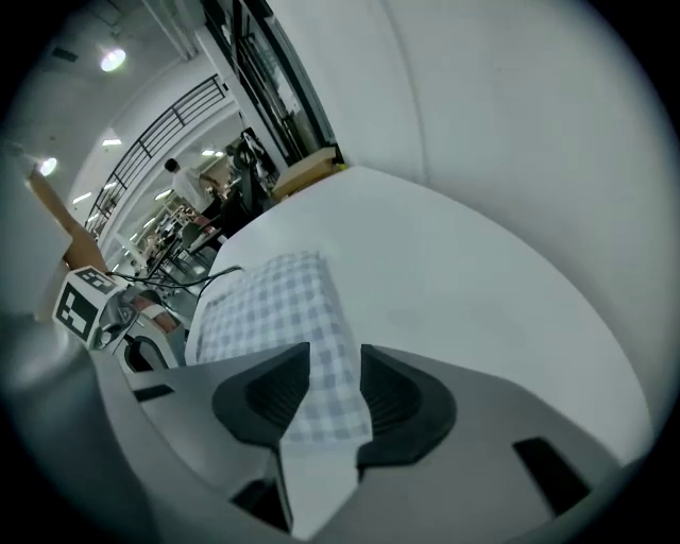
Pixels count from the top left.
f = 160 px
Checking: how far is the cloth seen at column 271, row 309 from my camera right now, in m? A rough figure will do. 0.20 m, roughly.
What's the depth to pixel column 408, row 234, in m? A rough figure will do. Roughly 0.22 m.
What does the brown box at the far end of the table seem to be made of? It seems to be made of cardboard.
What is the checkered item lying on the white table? a folded cloth
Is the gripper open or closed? open
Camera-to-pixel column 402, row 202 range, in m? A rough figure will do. 0.28 m from the camera.
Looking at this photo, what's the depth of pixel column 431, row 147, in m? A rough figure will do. About 0.26 m.
